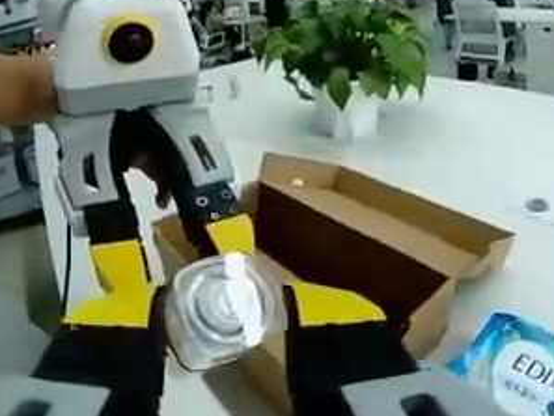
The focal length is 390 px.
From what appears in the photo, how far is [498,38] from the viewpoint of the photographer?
2.668 metres

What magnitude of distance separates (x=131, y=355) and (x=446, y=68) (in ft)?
14.928

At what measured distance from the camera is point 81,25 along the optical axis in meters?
0.152

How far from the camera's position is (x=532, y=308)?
0.351 metres

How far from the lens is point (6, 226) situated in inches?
82.06

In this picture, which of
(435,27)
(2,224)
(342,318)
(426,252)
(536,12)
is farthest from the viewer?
(435,27)

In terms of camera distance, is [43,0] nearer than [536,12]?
Yes

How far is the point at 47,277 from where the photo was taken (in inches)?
65.41

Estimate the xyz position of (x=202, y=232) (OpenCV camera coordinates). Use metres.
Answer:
(-0.032, 0.011, 0.169)

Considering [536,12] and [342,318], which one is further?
[536,12]

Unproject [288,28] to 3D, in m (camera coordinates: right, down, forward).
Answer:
(0.029, -0.357, 0.733)

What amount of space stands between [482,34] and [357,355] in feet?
11.519

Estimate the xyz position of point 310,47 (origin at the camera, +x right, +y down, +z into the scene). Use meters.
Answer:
(0.069, -0.300, 0.700)

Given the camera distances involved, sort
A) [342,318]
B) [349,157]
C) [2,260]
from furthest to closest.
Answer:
[2,260], [349,157], [342,318]

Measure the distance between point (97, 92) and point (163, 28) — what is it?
4.7cm

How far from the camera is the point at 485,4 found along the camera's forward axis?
2.650 metres

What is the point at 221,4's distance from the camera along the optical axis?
5.663 m

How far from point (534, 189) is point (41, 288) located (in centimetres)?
186.9

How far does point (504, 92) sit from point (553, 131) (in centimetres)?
31.6

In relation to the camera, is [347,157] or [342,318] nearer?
[342,318]

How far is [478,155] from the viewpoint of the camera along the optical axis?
668mm

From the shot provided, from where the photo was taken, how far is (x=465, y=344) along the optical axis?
1.120ft

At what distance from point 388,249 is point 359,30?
49.5 centimetres
